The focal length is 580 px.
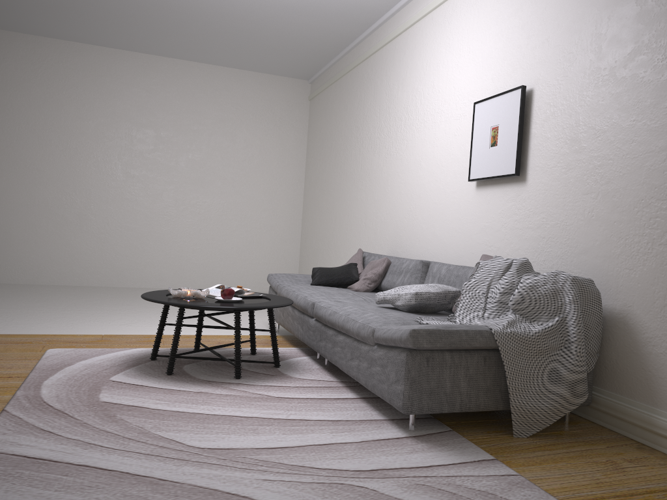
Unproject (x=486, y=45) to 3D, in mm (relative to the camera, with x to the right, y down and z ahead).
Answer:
(946, -1501, 4216)

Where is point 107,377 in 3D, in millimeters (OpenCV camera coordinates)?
(-1385, 704, 3204)

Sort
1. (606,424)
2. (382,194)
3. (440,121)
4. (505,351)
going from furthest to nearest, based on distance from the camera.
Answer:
(382,194) → (440,121) → (606,424) → (505,351)

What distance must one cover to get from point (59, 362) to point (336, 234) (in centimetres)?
412

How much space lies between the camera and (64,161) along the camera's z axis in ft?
25.0

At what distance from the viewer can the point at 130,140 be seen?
7878mm

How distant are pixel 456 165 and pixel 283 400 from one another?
2406 mm

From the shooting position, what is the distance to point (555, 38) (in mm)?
3491

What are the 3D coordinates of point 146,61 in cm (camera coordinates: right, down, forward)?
(-288, -259, 791)

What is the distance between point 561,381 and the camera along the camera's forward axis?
2706mm

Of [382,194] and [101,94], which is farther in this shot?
[101,94]

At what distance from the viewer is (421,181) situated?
508 centimetres

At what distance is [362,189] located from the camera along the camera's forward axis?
6421 mm

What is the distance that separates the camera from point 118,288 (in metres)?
7.71

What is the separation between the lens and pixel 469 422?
9.42 ft

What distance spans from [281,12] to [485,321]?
14.9ft

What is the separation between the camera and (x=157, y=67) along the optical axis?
796cm

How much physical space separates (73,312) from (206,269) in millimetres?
2897

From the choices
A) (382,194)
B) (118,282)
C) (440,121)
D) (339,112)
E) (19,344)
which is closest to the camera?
(19,344)

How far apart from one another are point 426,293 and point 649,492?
155 centimetres

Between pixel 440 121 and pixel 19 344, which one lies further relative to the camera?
pixel 440 121

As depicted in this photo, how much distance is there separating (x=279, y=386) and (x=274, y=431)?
757mm

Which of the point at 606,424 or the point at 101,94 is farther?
the point at 101,94
